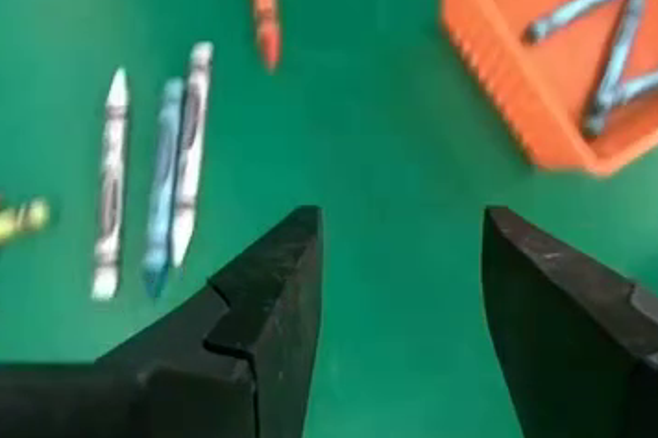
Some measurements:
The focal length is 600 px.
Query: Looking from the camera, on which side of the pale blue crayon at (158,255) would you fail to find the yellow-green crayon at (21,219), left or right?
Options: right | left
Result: right
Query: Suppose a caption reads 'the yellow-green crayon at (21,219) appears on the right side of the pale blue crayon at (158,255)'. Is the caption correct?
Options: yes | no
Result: no
